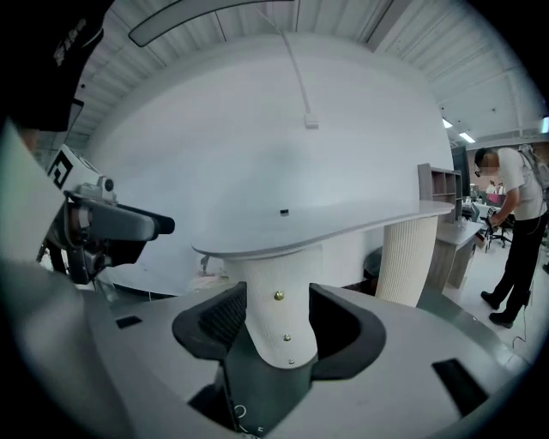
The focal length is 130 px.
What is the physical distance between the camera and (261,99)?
29.09 inches

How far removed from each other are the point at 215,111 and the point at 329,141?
2.828ft

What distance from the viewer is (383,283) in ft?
1.94

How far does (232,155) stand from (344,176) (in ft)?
2.54

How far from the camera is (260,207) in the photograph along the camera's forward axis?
0.85m

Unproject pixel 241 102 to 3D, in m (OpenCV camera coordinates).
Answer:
(-0.247, -0.848, 0.742)

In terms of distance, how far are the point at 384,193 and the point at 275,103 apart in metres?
1.05

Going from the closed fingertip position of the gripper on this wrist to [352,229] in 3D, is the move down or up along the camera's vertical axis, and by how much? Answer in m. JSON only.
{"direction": "up", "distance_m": 0.027}

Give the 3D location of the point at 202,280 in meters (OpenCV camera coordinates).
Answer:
(-0.436, 0.374, 0.679)

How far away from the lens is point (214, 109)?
0.75m

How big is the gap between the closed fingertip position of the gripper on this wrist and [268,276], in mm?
256

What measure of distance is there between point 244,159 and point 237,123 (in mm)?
280

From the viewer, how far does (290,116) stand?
75.7cm

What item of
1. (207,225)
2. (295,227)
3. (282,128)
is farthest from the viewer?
(207,225)

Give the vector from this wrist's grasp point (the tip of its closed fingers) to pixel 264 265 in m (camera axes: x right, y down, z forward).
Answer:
(-0.022, 0.071, 0.225)

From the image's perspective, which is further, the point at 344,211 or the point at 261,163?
the point at 261,163

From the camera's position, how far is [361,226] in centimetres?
29.5

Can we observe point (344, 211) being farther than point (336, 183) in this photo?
No

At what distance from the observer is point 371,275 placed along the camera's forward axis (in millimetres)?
812

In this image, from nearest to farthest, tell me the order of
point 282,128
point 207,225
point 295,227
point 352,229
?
point 352,229
point 295,227
point 282,128
point 207,225

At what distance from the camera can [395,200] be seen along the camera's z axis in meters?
0.83

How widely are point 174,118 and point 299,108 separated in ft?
3.33

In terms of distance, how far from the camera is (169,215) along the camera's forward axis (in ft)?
2.86

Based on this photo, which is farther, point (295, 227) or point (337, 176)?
point (337, 176)

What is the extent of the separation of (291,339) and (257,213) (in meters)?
0.71

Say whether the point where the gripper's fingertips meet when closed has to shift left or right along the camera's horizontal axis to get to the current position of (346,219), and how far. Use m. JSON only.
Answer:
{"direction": "right", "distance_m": 0.235}

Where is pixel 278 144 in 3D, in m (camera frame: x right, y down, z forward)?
(0.019, -0.491, 0.789)
